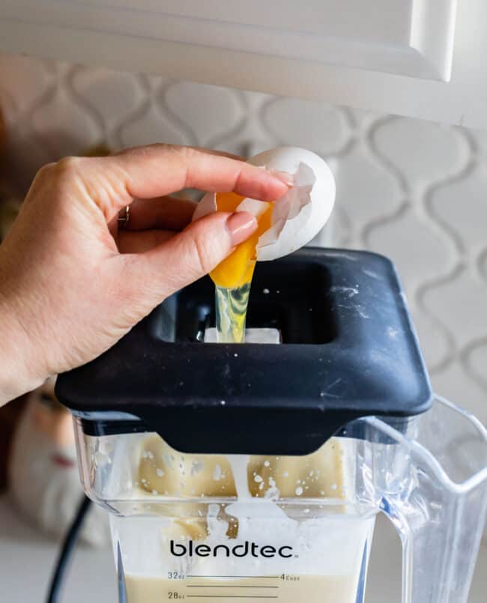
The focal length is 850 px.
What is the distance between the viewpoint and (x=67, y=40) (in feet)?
1.71

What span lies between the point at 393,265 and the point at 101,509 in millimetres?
421

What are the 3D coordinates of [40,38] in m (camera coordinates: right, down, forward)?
(-0.13, -0.16, 0.53)

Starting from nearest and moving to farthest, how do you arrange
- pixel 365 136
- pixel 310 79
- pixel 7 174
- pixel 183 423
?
1. pixel 183 423
2. pixel 310 79
3. pixel 365 136
4. pixel 7 174

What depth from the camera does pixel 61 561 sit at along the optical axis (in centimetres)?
69

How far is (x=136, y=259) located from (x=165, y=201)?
11 cm

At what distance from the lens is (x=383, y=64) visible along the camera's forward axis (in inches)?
18.0

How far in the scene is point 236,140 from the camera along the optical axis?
0.70m

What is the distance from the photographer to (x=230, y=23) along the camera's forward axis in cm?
47

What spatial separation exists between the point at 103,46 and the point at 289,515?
30 centimetres

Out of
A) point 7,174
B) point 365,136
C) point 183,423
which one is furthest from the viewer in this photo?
point 7,174

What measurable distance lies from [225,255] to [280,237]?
30 mm

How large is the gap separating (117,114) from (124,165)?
29 cm

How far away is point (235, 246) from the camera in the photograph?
17.5 inches

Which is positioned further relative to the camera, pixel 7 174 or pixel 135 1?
pixel 7 174

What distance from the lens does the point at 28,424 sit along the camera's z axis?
80cm

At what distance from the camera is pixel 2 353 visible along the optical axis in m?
0.44

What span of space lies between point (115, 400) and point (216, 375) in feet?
0.16

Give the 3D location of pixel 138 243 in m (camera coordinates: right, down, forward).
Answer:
(-0.06, -0.04, 0.53)

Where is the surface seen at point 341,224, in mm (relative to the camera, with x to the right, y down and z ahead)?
(81, -64, 710)

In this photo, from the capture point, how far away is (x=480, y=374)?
734mm

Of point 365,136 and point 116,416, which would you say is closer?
point 116,416

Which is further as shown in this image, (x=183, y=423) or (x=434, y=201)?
(x=434, y=201)
